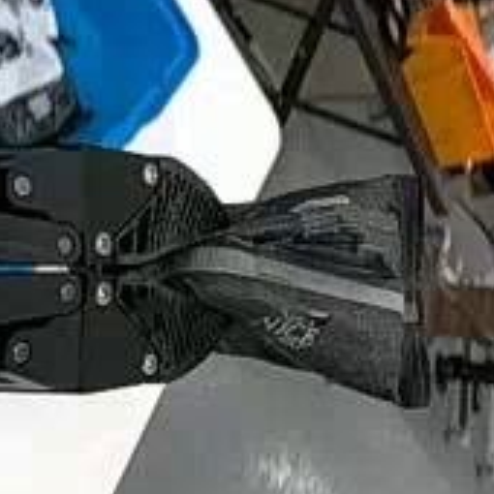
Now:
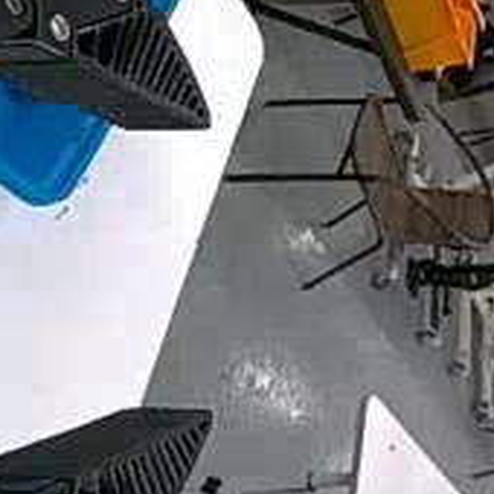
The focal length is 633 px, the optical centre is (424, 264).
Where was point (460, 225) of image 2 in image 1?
[489, 321]
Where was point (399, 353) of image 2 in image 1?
[425, 454]
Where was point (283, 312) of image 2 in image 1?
[303, 406]
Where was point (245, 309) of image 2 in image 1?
[263, 403]
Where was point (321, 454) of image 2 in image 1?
out of view
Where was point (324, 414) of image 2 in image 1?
out of view
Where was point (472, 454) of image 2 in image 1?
out of view
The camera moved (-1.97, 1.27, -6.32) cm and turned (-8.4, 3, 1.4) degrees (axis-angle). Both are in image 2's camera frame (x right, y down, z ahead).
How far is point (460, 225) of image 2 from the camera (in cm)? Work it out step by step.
Same point in image 1: (489, 321)
Lens distortion: small
With the camera's turn undone = (489, 321) rotated by (8.4, -3, -1.4) degrees = (456, 227)
Parallax in x = 456 - 460 = -4 px, too small to triangulate
Depth by eye ≈ 229.4 cm
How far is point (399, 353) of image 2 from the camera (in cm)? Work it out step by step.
Same point in image 1: (425, 454)
Lens distortion: small
With the camera's turn undone = (425, 454) rotated by (8.4, -3, -1.4) degrees = (396, 357)
Parallax in y = 357 - 353 = 4 px, too small to triangulate
Depth by eye ≈ 328.9 cm
